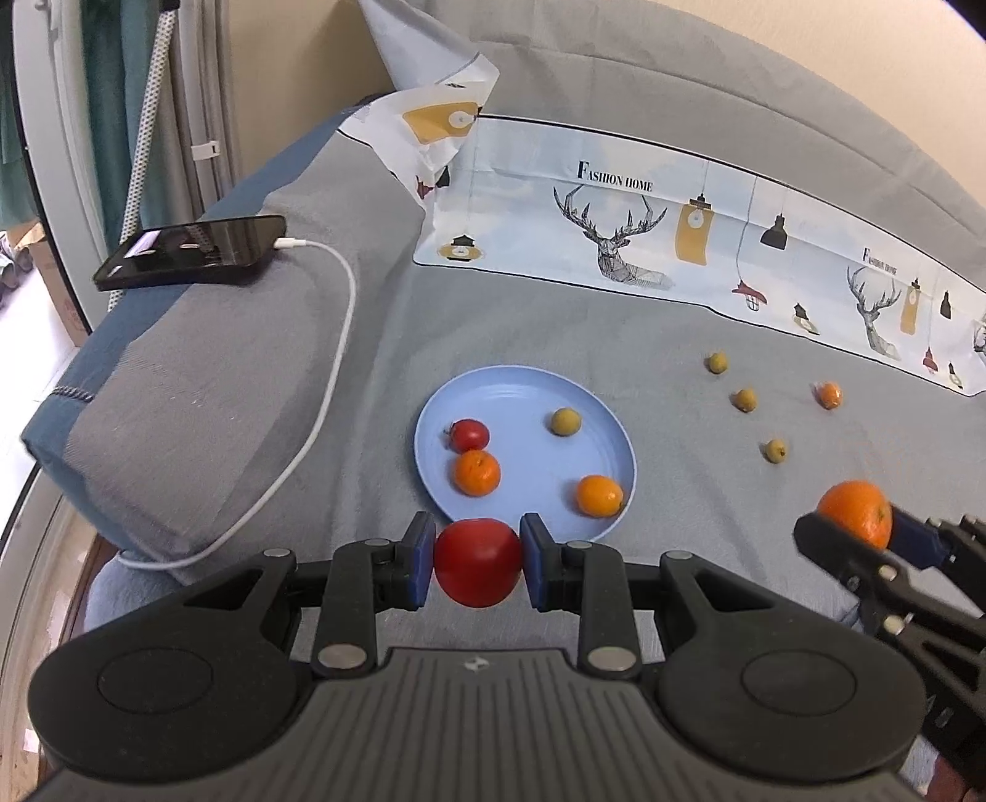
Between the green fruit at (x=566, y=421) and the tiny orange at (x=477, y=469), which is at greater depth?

The green fruit.

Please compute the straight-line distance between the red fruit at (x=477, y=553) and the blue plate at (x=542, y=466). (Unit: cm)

Approx. 28cm.

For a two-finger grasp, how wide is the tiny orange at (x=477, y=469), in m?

Approx. 0.04m.

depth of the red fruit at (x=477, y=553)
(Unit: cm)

Approx. 13cm.

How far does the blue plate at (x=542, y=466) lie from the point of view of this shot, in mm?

Approx. 406mm.

